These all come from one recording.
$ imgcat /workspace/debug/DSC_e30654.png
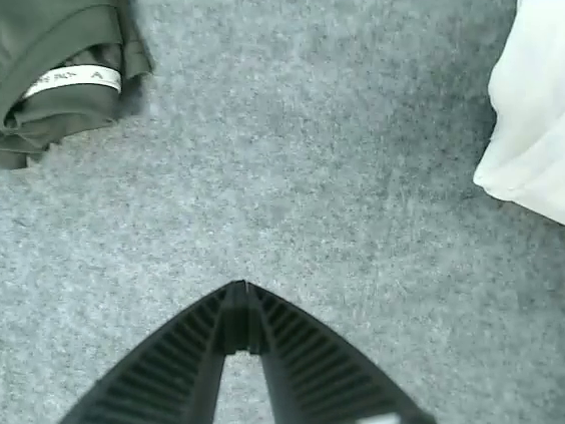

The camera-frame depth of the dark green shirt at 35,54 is 23.4cm.
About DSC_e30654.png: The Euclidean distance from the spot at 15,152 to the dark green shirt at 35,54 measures 5.8cm.
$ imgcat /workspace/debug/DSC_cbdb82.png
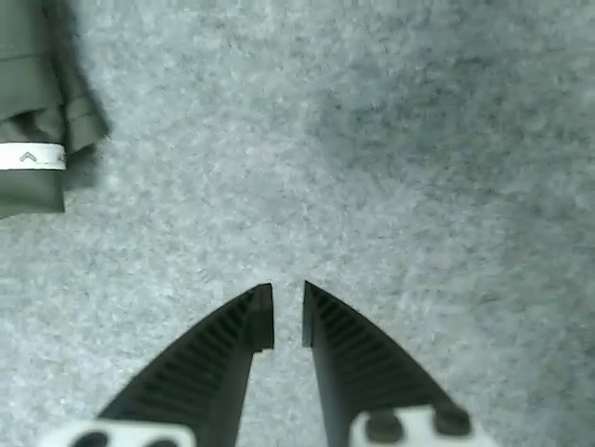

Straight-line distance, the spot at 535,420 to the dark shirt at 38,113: 27.0cm.
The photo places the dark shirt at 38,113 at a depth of 16.1cm.
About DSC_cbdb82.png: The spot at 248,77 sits 17.4cm from the camera.
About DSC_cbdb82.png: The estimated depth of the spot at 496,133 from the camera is 17.6cm.
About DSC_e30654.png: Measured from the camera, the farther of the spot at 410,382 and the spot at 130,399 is the spot at 410,382.
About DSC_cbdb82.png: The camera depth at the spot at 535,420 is 21.7cm.
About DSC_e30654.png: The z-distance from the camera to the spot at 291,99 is 25.1cm.
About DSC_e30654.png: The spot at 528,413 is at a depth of 24.6cm.
